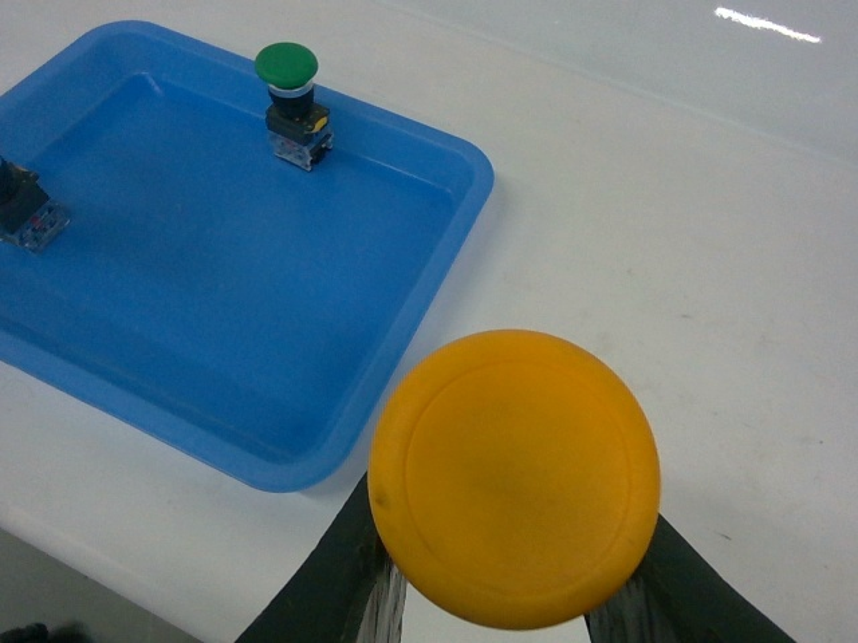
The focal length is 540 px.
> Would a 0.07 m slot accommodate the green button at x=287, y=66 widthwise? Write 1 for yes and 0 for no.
1
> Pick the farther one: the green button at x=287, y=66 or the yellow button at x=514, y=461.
The green button.
